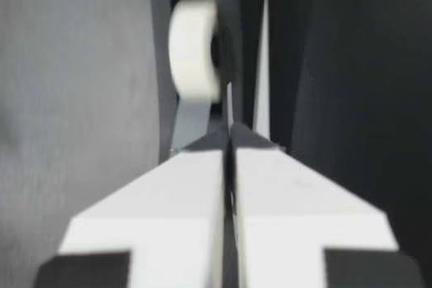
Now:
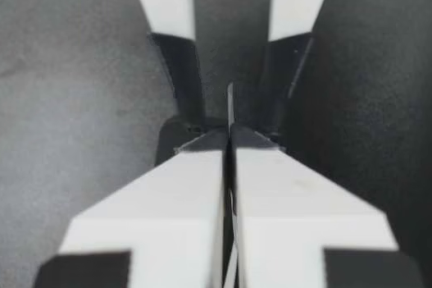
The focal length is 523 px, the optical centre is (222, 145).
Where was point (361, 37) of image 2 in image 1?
out of view
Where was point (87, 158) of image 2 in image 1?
[97, 29]
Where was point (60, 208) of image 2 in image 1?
[82, 86]
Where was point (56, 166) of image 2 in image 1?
[70, 43]
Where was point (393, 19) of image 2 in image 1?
out of view
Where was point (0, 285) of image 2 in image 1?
[42, 173]
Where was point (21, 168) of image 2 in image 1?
[38, 54]
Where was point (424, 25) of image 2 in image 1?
out of view
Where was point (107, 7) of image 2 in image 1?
out of view
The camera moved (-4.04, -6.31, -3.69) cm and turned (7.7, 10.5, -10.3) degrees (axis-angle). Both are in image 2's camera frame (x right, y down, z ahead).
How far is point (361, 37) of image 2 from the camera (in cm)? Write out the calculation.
Same point in image 1: out of view, so can't triangulate
Depth by eye ≈ 39.1 cm
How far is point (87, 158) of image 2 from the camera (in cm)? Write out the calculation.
Same point in image 1: (97, 29)
Lens distortion: small
Without the rotation = (97, 29) rotated by (-7.7, -10.5, 10.3) degrees = (13, 66)
Parallax in y = 66 - 158 = -92 px
Pixels from centre = 66 - 145 = -79 px
Depth = (focal length * move down - pixels from centre * move ahead) / parallax = (523 * (-6.31) - (-79) * (-3.69)) / (-92) = (-3300.13 - 291.51) / (-92) = -3591.64 / (-92) = 39.0 cm
